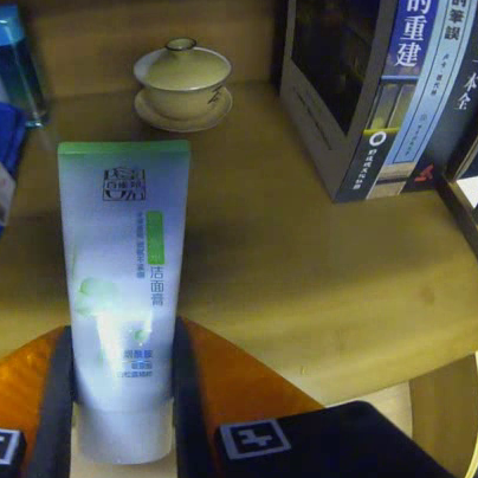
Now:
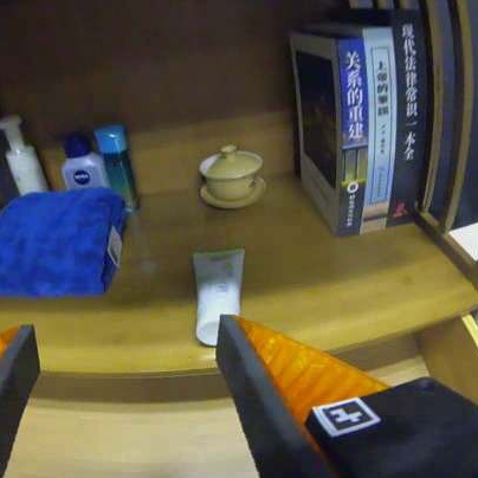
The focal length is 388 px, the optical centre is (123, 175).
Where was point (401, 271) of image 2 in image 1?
[419, 277]
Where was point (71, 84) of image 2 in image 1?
out of view
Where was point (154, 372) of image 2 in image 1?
hidden
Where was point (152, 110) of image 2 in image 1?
out of view
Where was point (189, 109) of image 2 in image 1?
out of view
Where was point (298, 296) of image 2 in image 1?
[270, 297]
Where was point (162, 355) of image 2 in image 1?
hidden
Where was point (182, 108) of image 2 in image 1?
out of view
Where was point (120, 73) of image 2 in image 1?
out of view
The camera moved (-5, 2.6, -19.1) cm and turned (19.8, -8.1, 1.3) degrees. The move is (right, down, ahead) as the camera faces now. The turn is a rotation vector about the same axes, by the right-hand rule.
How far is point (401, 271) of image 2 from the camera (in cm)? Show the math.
Same point in image 1: (419, 277)
Lens distortion: too large to triangulate
Depth ~ 36.0 cm
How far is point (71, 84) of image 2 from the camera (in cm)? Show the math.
Same point in image 1: out of view, so can't triangulate
Depth ~ 60.5 cm
